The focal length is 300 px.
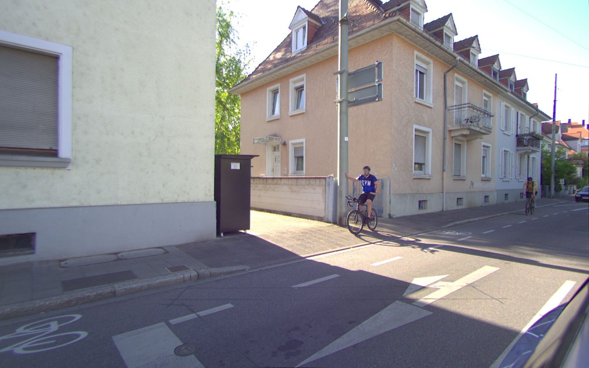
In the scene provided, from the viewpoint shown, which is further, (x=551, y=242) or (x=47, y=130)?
(x=551, y=242)

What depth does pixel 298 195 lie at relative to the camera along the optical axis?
1117 centimetres

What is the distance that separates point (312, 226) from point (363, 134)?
579 centimetres

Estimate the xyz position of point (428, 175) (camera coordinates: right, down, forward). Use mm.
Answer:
(6275, -197, 13868)

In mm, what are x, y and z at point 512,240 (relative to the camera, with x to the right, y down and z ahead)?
(5836, 1524, 8001)

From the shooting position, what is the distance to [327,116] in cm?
1477

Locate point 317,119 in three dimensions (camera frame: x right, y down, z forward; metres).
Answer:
(1.37, -2.92, 15.22)

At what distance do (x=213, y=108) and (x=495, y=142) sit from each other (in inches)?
778

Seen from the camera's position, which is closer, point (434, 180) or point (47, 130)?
point (47, 130)

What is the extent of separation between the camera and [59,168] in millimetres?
5344

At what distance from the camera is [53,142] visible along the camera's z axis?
5397mm

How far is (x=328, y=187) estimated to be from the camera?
10033 mm

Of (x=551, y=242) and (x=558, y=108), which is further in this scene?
(x=558, y=108)

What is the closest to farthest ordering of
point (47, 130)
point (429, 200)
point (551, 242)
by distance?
point (47, 130) < point (551, 242) < point (429, 200)

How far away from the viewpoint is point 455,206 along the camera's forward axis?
15.9m

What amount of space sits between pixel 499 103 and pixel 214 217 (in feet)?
69.9

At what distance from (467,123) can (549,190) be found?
2457cm

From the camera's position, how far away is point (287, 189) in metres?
11.7

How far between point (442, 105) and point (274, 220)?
10489 mm

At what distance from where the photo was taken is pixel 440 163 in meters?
14.8

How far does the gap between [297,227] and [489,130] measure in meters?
13.4

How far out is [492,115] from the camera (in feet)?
64.3

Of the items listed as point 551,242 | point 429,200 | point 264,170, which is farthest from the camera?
point 264,170
